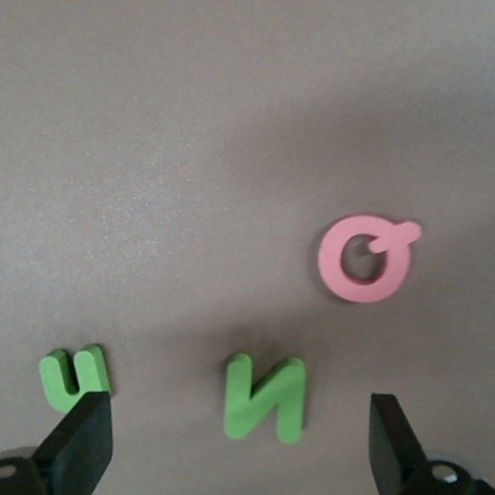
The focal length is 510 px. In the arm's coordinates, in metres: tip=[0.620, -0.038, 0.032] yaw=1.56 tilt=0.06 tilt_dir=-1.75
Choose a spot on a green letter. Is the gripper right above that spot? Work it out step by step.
Green letter: pixel (280, 390)
Spot straight below the gripper: (248, 392)
Gap right in the picture ≈ 0.012 m
Gap up in the picture ≈ 0.001 m
Picture right, in the arm's axes = (cos(yaw), sin(yaw)) = (cos(1.56), sin(1.56)) = (0.011, 1.000)
Picture up, in the arm's axes = (-sin(yaw), cos(yaw)) = (-1.000, 0.011)
Move = gap right * picture right + gap up * picture up = 0.012 * (0.011, 1.000) + 0.001 * (-1.000, 0.011) = (-0.001, 0.012) m
New position = tip + move = (0.620, -0.038) + (-0.001, 0.012) = (0.619, -0.026) m
Distance to move = sqrt((-0.001)^2 + 0.012^2) = 0.012 m
Lined up (within 0.02 m)? 0.012 < 0.02, so yes
